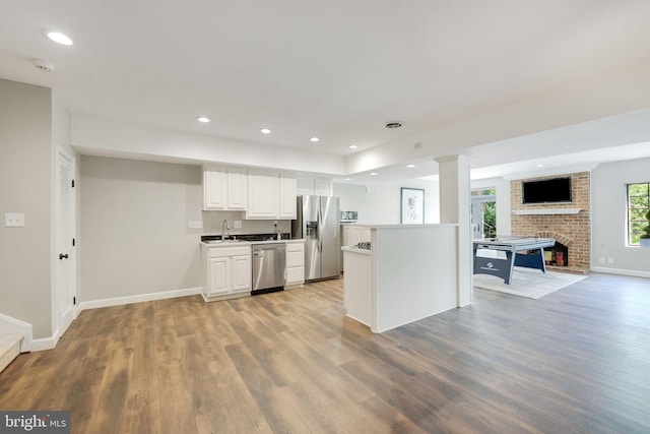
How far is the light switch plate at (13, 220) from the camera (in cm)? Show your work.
Edge pixels: (4, 220), (24, 220)
Physical size ≈ 19.0 cm
Size in the image = 24 - 4 = 20 px
Focal length ≈ 270 px
Distance = focal length * physical size / size in the image = 270 * 19.0 / 20 = 256.5 cm
